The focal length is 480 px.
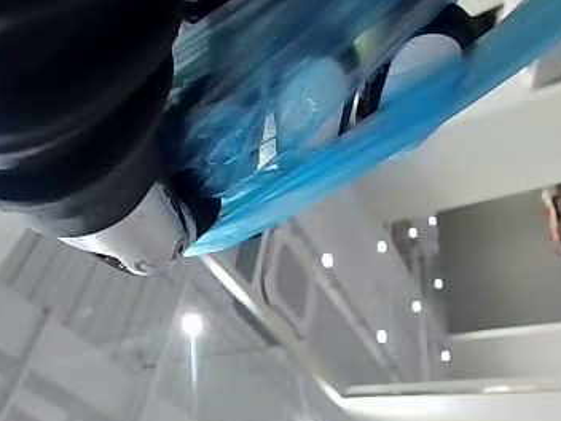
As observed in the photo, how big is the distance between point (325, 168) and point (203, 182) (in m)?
0.03

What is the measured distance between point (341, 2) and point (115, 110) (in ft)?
0.12

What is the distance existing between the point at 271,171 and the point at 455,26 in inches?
1.74

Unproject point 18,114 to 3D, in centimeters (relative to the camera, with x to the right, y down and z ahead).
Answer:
(-2.6, -1.0, 4.6)

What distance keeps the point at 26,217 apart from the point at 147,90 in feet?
0.08

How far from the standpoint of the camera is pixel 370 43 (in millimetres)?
87

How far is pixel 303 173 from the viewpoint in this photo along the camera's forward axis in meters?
0.10

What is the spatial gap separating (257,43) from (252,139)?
1.8 cm

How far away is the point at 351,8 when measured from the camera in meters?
0.08

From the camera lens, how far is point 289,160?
99 mm

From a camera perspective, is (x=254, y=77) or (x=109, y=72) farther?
(x=254, y=77)

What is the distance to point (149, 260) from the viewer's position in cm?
9.4

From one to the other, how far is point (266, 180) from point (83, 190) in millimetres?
47

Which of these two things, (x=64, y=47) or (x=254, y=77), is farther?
(x=254, y=77)

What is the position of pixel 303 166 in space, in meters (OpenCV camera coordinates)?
(0.005, -0.009, 0.103)

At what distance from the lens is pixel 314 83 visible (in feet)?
0.30

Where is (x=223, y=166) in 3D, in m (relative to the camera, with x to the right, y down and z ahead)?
(-0.011, -0.009, 0.092)

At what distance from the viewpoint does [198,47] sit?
82mm

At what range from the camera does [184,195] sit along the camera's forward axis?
94mm

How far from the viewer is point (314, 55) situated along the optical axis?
8.6cm
